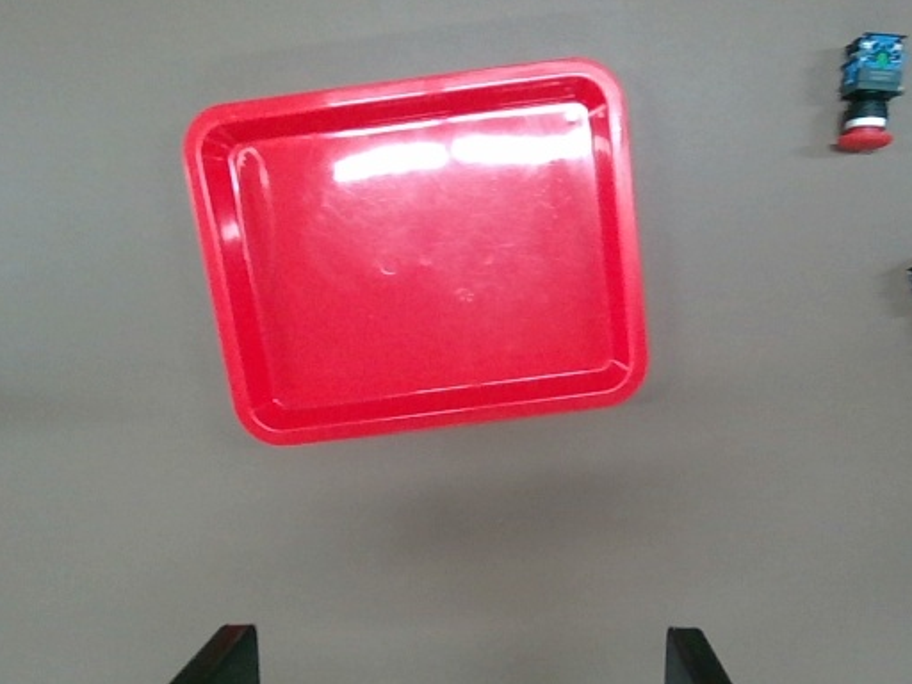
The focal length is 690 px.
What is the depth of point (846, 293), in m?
0.564
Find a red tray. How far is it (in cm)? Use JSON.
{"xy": [421, 241], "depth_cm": 55.3}
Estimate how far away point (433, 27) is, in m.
0.522
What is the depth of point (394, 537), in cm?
60.0
